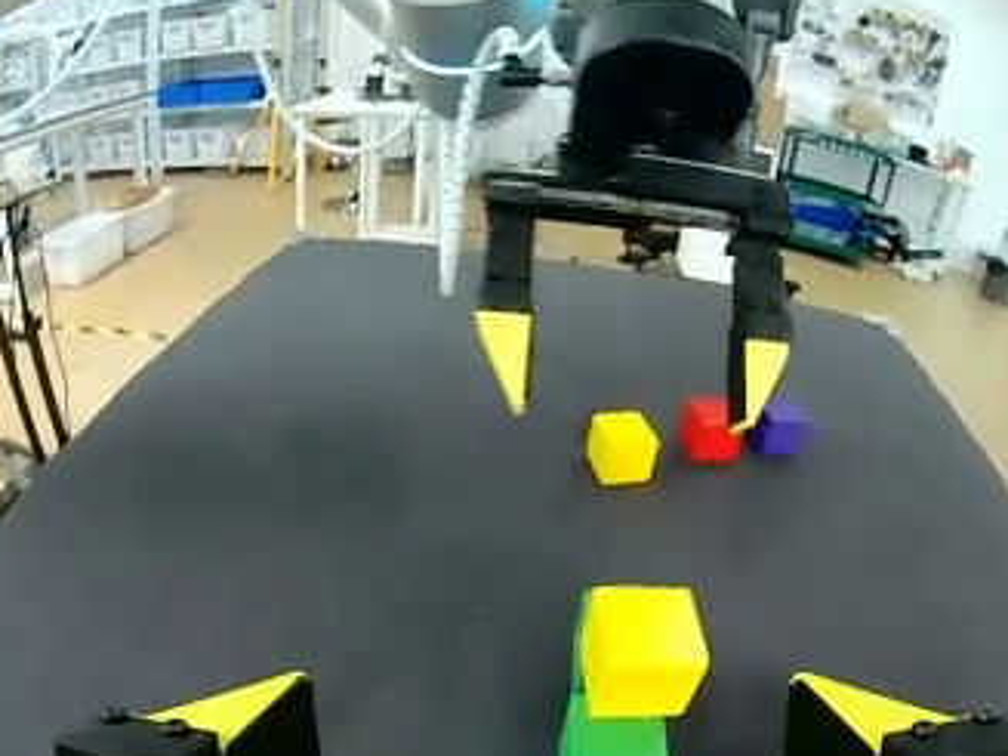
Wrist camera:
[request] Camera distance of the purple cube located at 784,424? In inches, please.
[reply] I'd estimate 16.4 inches.
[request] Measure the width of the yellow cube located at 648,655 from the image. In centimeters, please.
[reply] Something like 3.5 centimeters.
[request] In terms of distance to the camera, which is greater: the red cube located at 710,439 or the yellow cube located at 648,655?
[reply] the red cube
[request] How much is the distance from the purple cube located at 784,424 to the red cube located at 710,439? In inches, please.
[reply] It comes to 2.2 inches.
